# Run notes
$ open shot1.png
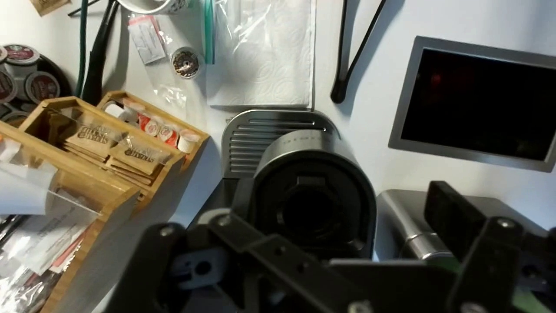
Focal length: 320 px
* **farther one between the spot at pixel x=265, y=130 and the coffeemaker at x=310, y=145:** spot at pixel x=265, y=130
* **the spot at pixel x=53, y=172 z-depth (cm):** 28
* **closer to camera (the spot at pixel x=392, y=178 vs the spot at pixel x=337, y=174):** spot at pixel x=337, y=174
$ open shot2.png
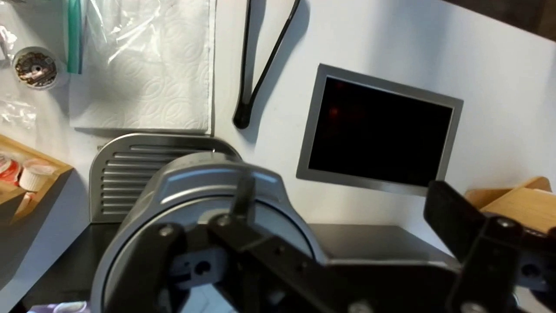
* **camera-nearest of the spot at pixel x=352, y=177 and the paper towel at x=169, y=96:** paper towel at x=169, y=96
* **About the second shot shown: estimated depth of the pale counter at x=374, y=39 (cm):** 50
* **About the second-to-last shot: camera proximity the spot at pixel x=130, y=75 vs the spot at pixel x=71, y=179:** spot at pixel x=71, y=179
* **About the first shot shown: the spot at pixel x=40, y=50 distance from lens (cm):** 52
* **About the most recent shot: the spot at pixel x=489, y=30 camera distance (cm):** 55
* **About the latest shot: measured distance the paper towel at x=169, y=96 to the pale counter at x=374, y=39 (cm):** 32
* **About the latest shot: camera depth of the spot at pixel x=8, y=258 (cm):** 35
